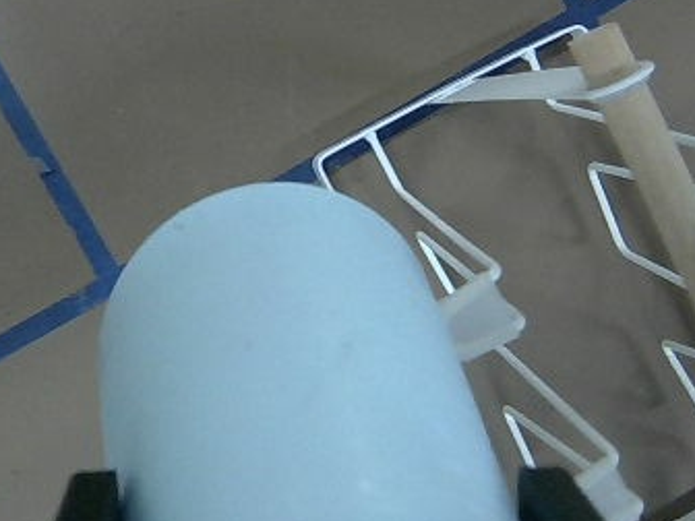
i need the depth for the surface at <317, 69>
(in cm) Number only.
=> 41.1
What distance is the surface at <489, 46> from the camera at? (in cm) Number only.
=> 42.3
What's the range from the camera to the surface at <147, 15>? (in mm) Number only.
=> 396
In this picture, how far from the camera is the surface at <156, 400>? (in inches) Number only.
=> 6.0
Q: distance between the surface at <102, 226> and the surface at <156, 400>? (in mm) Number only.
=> 267
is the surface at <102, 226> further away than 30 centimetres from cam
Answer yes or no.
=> yes
